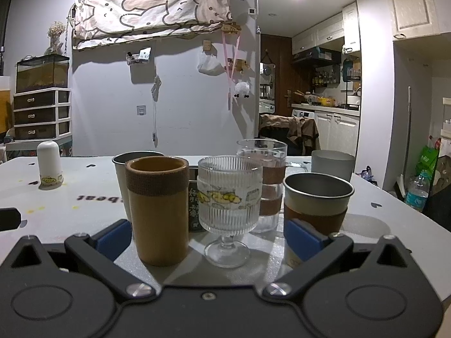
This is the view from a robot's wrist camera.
The real width of the tan cup near <156, 180> is roughly 6.6 cm.
The distance between the camera and the grey metal cup near <331, 162> comes out to 33.1 cm.
From the viewpoint of this photo, the tan cup near <156, 180> is 23.7 cm away.
